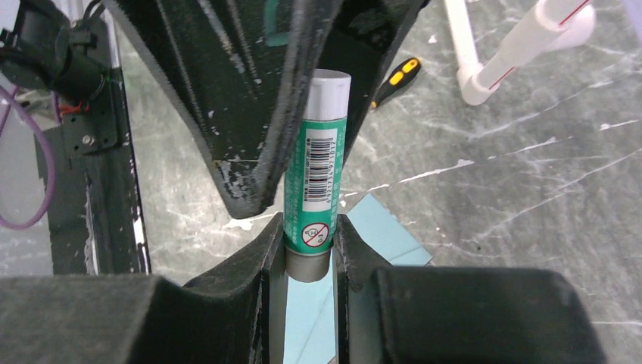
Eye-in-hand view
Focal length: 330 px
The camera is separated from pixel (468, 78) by 405 mm.
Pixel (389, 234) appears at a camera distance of 409 mm.
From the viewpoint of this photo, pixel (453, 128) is 432 mm away.
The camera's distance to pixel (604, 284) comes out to 392 mm.
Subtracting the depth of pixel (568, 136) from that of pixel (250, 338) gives -354 mm.
